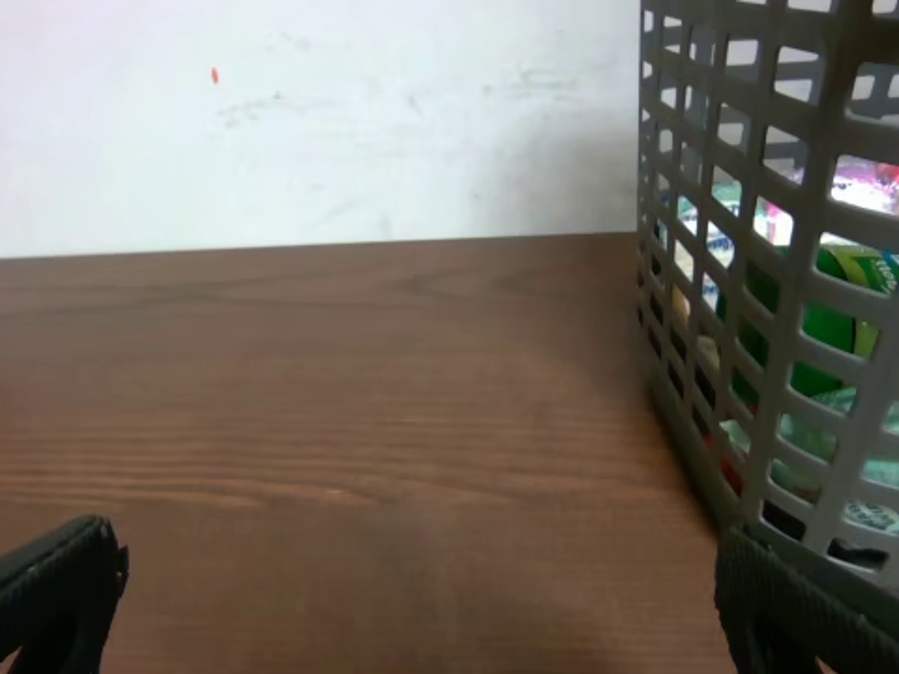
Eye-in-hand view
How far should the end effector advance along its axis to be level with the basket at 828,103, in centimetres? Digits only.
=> 9.7
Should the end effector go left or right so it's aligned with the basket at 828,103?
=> right
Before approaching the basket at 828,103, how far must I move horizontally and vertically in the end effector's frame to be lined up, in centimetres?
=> right: 10.8 and up: 5.8
